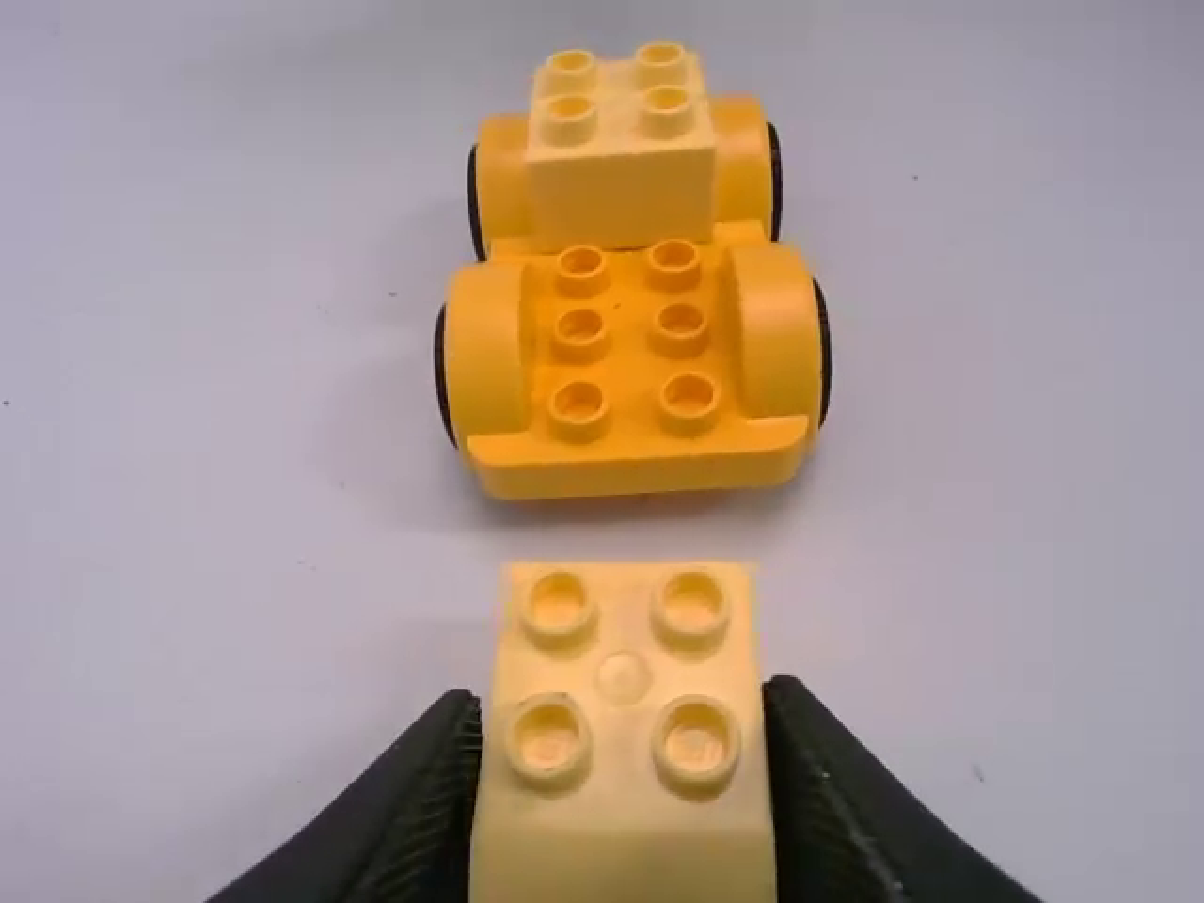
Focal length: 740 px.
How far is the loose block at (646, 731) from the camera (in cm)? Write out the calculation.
Actual size ~ 3.1 cm
Edge pixels: (486, 731), (762, 731)
Apparent size = 762 - 486 = 276 px
Depth = focal length * actual size / apparent size = 740 * 3.1 / 276 = 8.3 cm
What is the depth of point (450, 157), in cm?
19.6
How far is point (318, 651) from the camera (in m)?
0.114
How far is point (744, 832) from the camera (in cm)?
7.6
